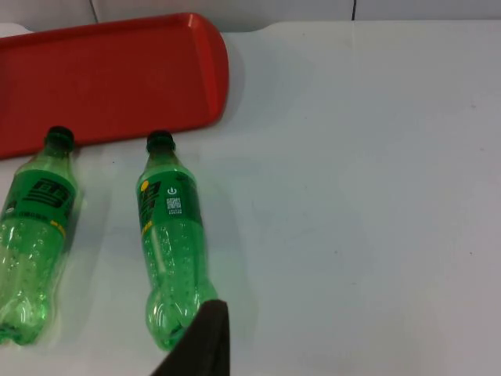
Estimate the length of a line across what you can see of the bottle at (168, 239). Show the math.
Actual span ≈ 5.4 cm
Endpoints: (142, 242), (203, 237)
Apparent span = √((203 - 142)² + (242 - 237)²) = 61 px
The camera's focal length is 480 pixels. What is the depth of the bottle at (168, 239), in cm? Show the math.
Depth = focal length × actual span / apparent span = 480 × 5.4 / 61 = 42.5 cm
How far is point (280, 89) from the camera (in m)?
0.626
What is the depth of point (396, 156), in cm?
53.9
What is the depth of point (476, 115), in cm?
57.4
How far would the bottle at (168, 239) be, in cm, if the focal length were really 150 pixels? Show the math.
Depth = focal length × actual span / apparent span = 150 × 5.4 / 61 = 13.3 cm
